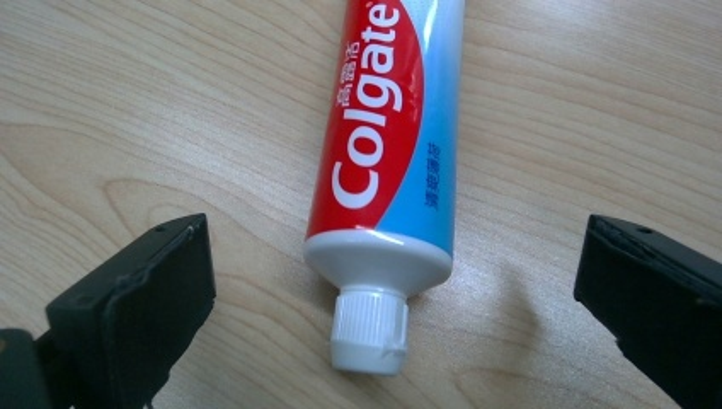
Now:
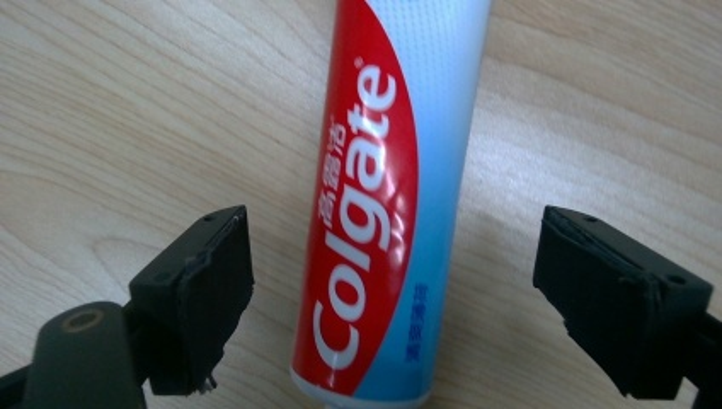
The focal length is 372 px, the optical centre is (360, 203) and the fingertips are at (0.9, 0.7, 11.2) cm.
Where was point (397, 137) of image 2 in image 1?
[403, 39]
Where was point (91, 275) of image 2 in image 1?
[96, 213]
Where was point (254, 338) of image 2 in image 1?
[257, 270]
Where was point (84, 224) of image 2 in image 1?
[100, 167]
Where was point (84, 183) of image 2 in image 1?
[109, 133]
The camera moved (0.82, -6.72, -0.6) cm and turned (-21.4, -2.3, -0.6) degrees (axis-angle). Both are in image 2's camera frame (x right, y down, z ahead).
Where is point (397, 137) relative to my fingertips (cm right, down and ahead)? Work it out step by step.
Same point in image 1: (403, 39)
Lens distortion: small
With the camera's turn undone = (403, 39) rotated by (21.4, 2.3, 0.6) degrees = (437, -173)
Shift in y = -173 - 137 = -310 px
Pixels from centre = -173 - 203 = -376 px
Depth = (focal length * move down - pixels from centre * move ahead) / shift = (372 * (-6.72) - (-376) * (-0.6)) / (-310) = (-2499.84 - 225.6) / (-310) = -2725.44 / (-310) = 8.8 cm
Right of the camera = (x - centre x) * depth / focal length = (397 - 360) * 8.8 / 372 = 0.9 cm
Down from the camera = (y - centre y) * depth / focal length = (137 - 203) * 8.8 / 372 = -1.6 cm
Offset = (right, down, depth) - fingertips = (0.9, -1.6, 8.8) - (0.9, 0.7, 11.2) = (0.0, -2.3, -2.4) cm
Would the fingertips close on that exact spot? no
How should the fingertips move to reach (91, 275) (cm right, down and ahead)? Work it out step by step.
Same point in image 1: (96, 213)
Lens distortion: small
With the camera's turn undone = (96, 213) rotated by (21.4, 2.3, 0.6) degrees = (103, 68)
Shift in y = 68 - 275 = -207 px
Pixels from centre = 68 - 203 = -135 px
Depth = (focal length * move down - pixels from centre * move ahead) / shift = (372 * (-6.72) - (-135) * (-0.6)) / (-207) = (-2499.84 - 81) / (-207) = -2580.84 / (-207) = 12.5 cm
Right of the camera ≈ -9.2 cm
Down from the camera ≈ 2.4 cm
Offset = (right, down, depth) - fingertips = (-9.2, 2.4, 12.5) - (0.9, 0.7, 11.2) = (-10.1, 1.7, 1.3) cm
Would the fingertips close on that exact spot? no
